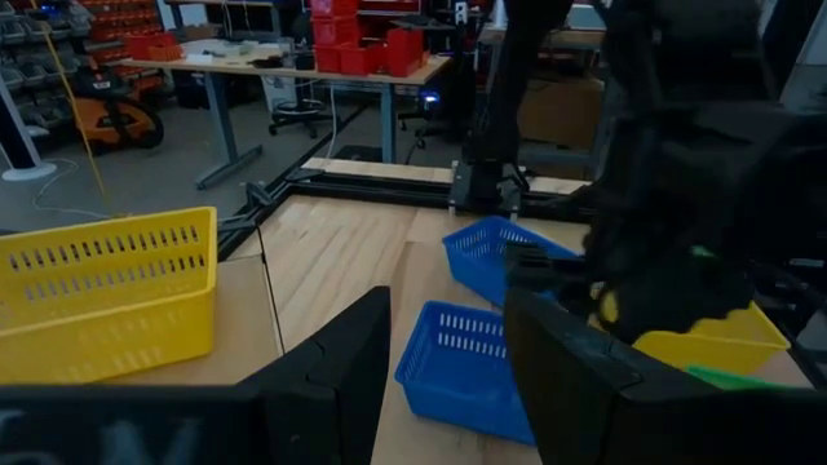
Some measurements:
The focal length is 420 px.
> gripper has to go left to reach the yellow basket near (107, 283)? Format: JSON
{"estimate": true}
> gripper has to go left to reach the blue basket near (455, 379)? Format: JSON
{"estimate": false}
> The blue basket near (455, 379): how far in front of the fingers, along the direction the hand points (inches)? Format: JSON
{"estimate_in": 10.1}
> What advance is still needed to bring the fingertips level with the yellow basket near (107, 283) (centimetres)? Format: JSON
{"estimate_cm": 18.9}
